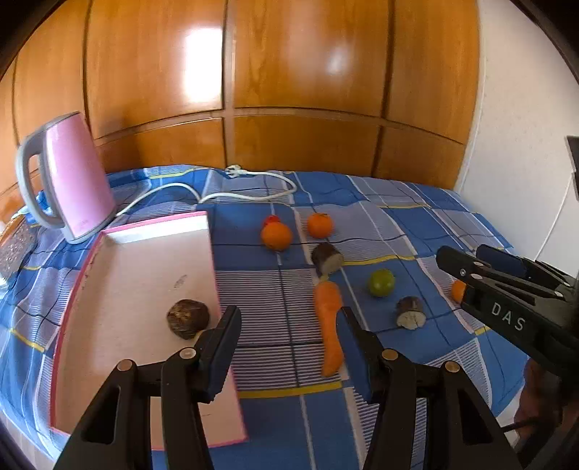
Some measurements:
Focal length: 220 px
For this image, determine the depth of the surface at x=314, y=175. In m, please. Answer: 0.485 m
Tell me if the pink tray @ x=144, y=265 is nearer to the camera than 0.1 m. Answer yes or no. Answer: no
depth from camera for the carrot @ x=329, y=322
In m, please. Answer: 0.192 m
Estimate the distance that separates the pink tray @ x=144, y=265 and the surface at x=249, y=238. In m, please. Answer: 0.152 m
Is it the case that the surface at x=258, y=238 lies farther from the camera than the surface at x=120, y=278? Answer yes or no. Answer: yes
